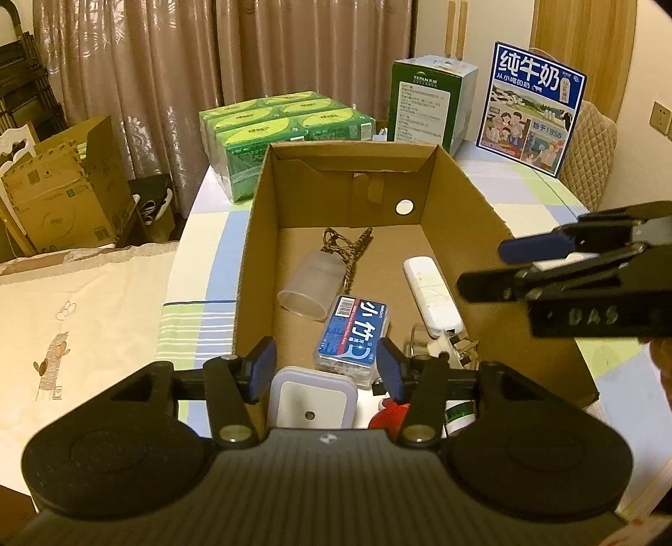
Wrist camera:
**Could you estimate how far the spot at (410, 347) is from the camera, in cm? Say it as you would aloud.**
thirty centimetres

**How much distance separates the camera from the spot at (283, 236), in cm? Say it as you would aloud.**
forty-two centimetres

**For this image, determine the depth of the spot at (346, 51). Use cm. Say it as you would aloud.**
one hundred sixteen centimetres

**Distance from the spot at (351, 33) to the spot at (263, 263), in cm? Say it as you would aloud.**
one hundred thirty-two centimetres

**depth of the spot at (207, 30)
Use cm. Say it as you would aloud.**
ninety-nine centimetres

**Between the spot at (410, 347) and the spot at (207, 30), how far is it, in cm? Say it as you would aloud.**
one hundred forty-three centimetres

